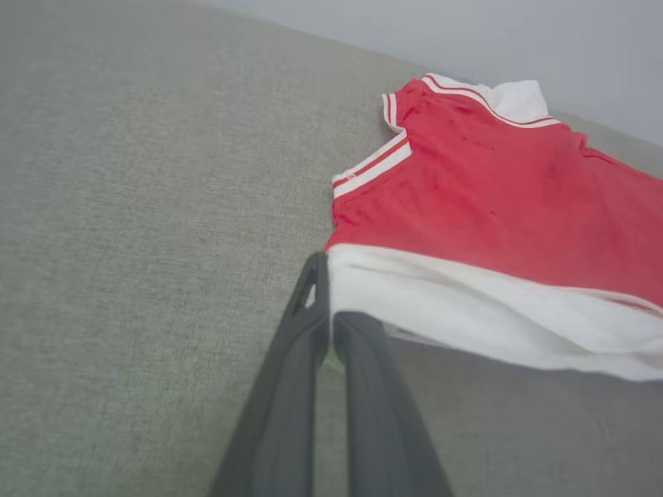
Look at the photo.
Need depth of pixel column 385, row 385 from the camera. around 6.4 centimetres
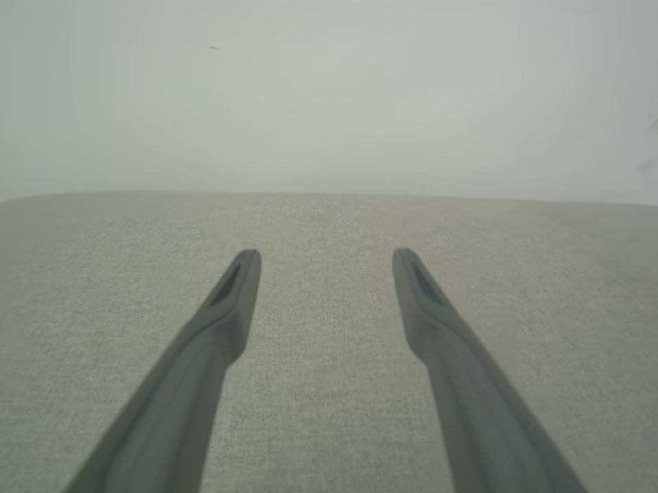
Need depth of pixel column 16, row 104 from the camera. around 51.3 centimetres
